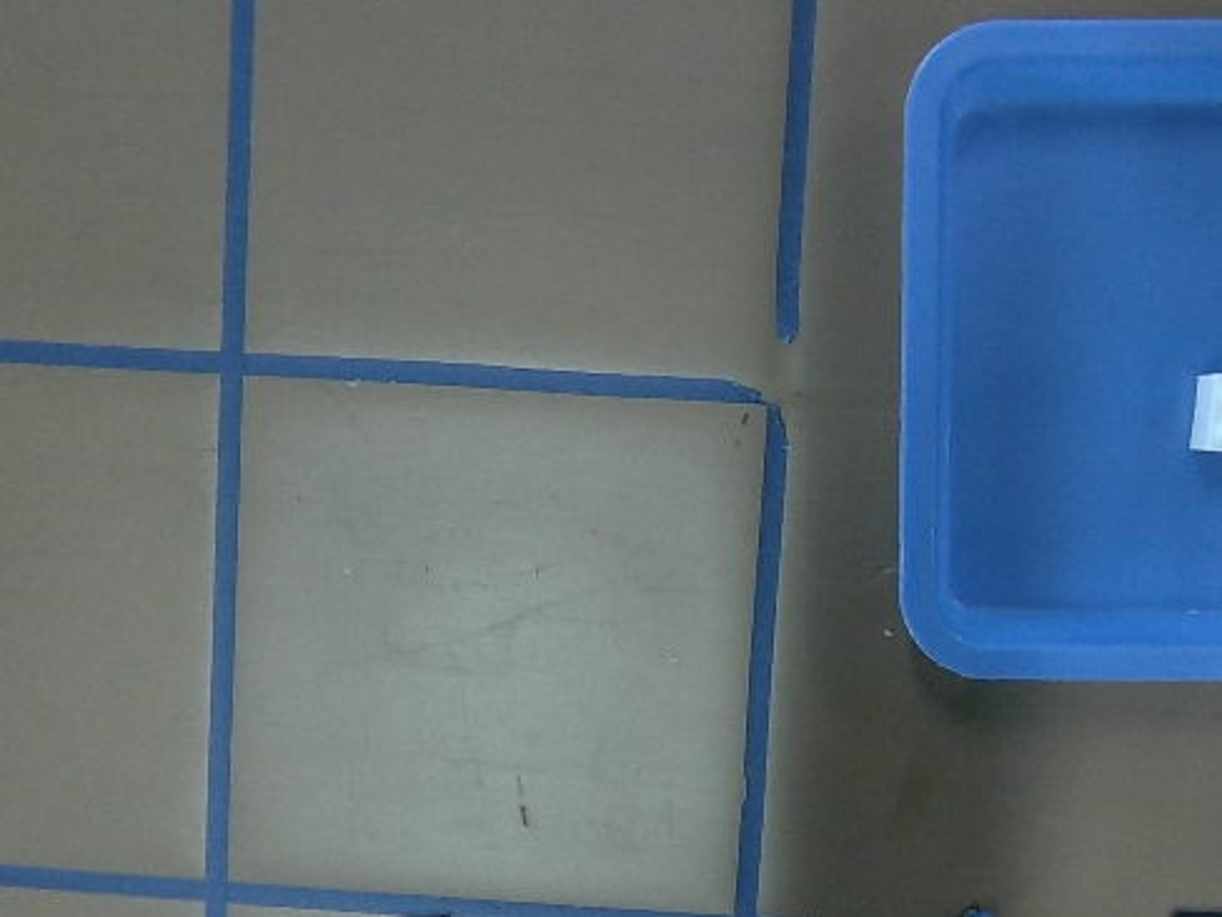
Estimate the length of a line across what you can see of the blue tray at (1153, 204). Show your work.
True size ≈ 26.3 cm
Edge pixels: (1211, 23), (1211, 677)
Size in the image = 677 - 23 = 654 px
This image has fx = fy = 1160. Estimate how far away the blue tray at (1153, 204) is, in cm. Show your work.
Depth = focal length * true size / size in the image = 1160 * 26.3 / 654 = 46.6 cm
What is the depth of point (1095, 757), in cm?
51.4
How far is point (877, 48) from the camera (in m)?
0.493
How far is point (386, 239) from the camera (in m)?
0.505
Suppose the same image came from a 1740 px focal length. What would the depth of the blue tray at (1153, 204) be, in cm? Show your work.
Depth = focal length * true size / size in the image = 1740 * 26.3 / 654 = 70.0 cm
